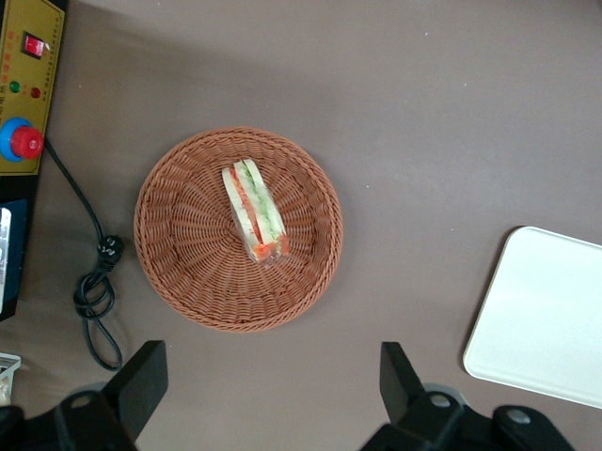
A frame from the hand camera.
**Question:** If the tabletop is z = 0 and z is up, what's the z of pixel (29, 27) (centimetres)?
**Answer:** 7 cm

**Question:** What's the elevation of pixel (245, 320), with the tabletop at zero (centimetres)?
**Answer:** 4 cm

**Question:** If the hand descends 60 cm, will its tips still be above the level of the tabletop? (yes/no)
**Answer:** no

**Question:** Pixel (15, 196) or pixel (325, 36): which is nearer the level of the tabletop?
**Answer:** pixel (325, 36)

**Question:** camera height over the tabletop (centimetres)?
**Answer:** 56 cm

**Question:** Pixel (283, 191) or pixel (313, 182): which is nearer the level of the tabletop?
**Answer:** pixel (283, 191)

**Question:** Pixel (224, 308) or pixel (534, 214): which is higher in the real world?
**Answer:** pixel (224, 308)

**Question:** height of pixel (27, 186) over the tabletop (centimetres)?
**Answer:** 3 cm

